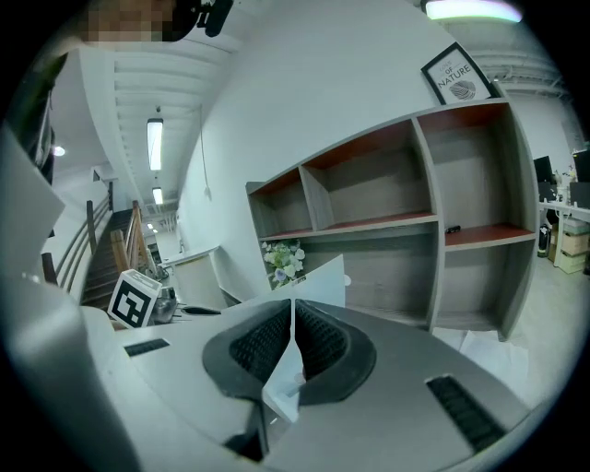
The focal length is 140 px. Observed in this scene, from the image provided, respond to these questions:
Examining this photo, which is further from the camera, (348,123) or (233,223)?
(233,223)

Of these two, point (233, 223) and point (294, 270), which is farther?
point (233, 223)

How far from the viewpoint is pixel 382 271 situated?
1.366ft

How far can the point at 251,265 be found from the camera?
100.5 centimetres

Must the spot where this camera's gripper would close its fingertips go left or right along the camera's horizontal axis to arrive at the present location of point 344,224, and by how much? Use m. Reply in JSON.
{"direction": "right", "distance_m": 0.158}

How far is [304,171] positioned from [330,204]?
0.156 metres

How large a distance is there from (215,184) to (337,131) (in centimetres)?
118.3

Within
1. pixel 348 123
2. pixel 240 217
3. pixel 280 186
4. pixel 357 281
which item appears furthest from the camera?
pixel 240 217

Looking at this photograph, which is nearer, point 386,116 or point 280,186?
point 386,116

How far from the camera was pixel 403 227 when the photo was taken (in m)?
0.343

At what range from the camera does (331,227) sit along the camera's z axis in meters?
0.423

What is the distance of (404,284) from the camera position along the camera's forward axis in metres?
0.372

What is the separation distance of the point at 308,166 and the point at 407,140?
294 mm

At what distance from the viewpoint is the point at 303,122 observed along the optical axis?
471 mm

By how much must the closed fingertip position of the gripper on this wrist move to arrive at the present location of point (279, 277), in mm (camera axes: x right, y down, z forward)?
(-49, 106, 367)

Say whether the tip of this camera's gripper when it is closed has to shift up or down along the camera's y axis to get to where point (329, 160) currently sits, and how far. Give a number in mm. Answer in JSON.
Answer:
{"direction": "up", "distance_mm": 274}

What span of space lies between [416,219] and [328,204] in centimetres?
28.7

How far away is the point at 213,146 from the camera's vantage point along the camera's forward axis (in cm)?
107.0

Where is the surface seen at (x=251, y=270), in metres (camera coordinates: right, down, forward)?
(-0.345, 0.293, 1.027)

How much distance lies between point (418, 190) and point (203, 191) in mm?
1873

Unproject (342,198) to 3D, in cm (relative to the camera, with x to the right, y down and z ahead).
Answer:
(16.0, -11.7, 45.6)

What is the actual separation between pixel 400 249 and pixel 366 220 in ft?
0.470

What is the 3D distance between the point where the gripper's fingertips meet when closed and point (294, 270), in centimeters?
38.7

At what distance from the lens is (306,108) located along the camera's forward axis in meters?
0.446

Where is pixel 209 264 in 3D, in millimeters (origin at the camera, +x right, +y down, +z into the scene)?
(-686, 251, 991)

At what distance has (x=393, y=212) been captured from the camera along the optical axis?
35.9 cm

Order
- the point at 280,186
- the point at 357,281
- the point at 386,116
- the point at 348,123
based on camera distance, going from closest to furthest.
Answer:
the point at 386,116 < the point at 348,123 < the point at 357,281 < the point at 280,186
